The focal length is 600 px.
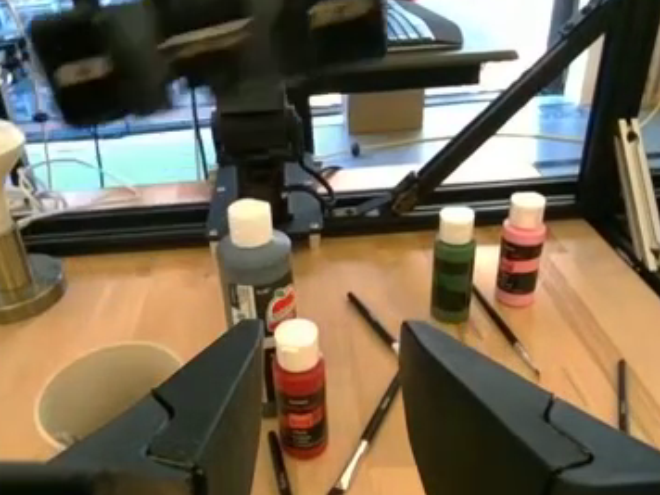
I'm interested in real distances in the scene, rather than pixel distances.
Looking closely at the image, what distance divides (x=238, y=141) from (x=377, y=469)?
338mm

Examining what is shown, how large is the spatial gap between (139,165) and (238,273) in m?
2.392

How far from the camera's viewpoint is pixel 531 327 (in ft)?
1.732

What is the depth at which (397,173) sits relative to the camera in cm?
77.6

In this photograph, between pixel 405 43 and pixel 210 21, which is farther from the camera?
pixel 405 43

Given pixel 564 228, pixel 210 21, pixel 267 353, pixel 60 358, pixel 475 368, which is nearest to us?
pixel 475 368

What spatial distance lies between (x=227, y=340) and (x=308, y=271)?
516 mm

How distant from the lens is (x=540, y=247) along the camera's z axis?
52.2 centimetres

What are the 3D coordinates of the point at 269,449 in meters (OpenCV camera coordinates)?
(-0.043, 0.141, 0.418)

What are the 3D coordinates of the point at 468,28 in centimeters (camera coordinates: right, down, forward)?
(26.2, -42.1, 117.5)

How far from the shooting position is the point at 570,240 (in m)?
0.647

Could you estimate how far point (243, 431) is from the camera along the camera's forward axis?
3.16 inches

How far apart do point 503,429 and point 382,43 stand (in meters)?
0.298

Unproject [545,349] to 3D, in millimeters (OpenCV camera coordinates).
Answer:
(173, 82, 502)

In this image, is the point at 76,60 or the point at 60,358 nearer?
the point at 76,60

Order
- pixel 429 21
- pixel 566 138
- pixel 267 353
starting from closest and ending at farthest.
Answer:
pixel 267 353, pixel 429 21, pixel 566 138

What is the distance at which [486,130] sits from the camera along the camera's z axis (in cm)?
61.5

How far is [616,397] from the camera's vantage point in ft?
1.495

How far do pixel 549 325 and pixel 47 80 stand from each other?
431mm

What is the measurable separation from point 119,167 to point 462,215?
92.64 inches

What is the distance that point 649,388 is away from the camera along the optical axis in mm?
465

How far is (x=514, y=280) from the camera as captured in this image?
0.536 metres

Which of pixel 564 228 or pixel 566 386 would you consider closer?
pixel 566 386
